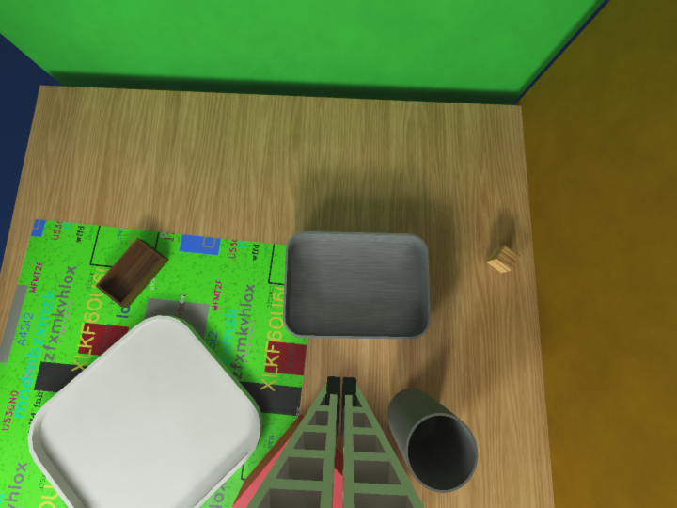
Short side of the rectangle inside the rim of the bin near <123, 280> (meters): 0.039 m
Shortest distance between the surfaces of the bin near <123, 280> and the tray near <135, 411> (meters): 0.031 m
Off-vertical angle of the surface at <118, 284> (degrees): 90°
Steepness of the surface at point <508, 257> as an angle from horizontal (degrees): 0°
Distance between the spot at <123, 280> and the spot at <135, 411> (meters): 0.169 m
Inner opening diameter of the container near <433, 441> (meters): 0.066 m
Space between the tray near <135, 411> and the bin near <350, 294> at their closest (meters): 0.094 m
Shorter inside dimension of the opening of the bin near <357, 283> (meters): 0.127 m
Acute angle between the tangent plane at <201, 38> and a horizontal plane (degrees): 90°
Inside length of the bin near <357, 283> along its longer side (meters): 0.176 m
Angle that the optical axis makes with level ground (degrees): 80°
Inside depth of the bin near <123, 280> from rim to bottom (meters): 0.013 m
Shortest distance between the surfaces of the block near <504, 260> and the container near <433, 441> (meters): 0.195 m
